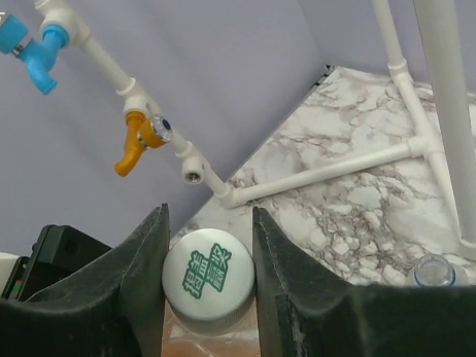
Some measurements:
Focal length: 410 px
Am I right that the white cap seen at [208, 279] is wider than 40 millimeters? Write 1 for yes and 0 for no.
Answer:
0
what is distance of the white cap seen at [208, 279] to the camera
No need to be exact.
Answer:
About 0.12 meters
